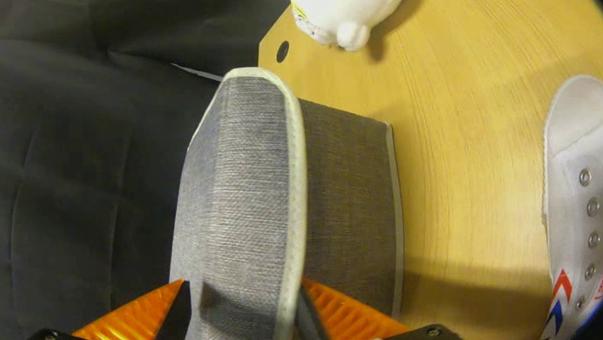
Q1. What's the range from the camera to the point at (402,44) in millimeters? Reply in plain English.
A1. Its depth is about 272 mm.

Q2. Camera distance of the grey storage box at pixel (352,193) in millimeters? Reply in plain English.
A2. Roughly 211 mm.

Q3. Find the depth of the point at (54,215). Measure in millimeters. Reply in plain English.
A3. Around 616 mm.

